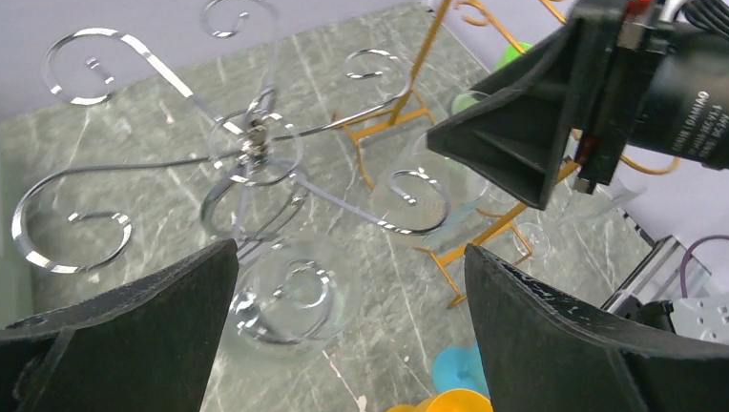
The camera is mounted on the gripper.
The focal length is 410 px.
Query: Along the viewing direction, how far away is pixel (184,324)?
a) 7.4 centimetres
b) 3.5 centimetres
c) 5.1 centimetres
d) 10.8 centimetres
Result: d
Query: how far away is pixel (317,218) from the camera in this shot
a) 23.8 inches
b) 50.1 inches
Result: a
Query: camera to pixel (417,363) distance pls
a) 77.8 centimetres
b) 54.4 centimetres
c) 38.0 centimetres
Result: b
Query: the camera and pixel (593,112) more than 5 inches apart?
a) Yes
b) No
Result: a
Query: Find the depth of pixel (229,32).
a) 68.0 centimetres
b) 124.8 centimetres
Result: a
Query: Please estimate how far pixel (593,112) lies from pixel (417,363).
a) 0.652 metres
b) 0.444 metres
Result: b
